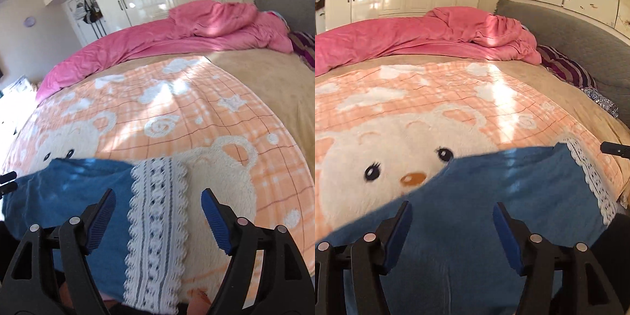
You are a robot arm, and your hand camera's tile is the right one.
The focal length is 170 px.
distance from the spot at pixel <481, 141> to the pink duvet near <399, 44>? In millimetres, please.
645 mm.
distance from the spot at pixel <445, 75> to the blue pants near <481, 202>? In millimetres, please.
411 mm.
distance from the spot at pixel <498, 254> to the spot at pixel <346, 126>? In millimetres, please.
336 mm.
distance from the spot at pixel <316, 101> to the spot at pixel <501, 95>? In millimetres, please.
528 mm.
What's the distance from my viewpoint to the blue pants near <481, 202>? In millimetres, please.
203 mm.
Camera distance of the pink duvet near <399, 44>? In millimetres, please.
572 mm.
